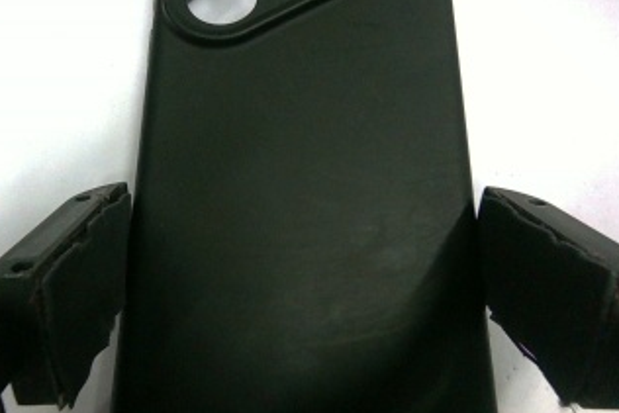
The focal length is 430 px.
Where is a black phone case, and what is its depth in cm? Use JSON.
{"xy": [304, 310], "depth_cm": 8.2}
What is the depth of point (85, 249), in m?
0.070
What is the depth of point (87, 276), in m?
0.071
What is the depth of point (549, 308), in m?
0.067
